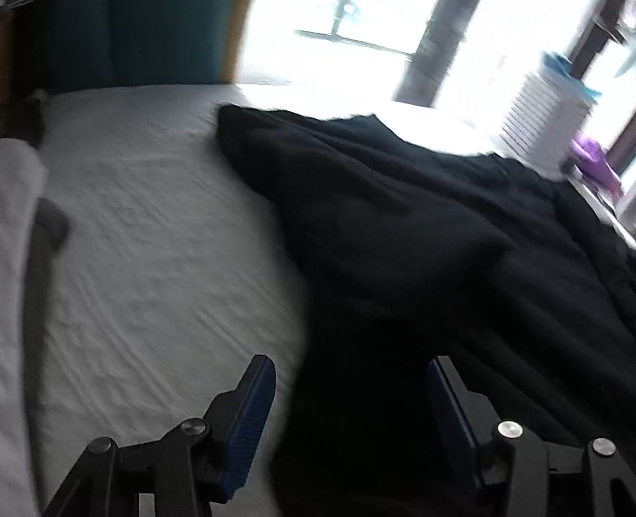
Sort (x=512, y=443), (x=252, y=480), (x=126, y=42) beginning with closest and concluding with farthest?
(x=512, y=443) < (x=252, y=480) < (x=126, y=42)

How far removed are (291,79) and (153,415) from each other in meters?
0.488

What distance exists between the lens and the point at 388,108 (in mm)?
409

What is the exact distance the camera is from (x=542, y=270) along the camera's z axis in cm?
22.2

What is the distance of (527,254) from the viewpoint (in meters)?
0.233

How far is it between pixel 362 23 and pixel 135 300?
0.480m

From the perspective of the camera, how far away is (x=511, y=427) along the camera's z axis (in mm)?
65

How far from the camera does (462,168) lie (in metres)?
0.299

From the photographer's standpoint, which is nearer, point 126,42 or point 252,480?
point 252,480

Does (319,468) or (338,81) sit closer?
(319,468)

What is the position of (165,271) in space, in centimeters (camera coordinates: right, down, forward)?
(-8.1, 0.6, 16.6)

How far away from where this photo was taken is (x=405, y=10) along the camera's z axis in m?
0.395

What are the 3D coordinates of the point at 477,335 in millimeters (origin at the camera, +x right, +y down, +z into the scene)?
(87, 42, 166)

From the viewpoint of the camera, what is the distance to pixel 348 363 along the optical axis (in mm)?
137

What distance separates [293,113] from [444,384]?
254mm

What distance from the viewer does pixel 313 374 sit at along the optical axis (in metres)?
0.141

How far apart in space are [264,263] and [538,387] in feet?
0.570

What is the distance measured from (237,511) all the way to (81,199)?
20.4cm

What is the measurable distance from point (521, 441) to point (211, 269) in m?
0.160

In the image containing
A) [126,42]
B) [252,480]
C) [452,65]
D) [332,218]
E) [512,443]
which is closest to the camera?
[512,443]

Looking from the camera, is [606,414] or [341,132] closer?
[606,414]

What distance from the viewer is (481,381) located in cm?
14.4

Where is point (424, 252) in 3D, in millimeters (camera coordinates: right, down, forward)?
(53, -3, 162)
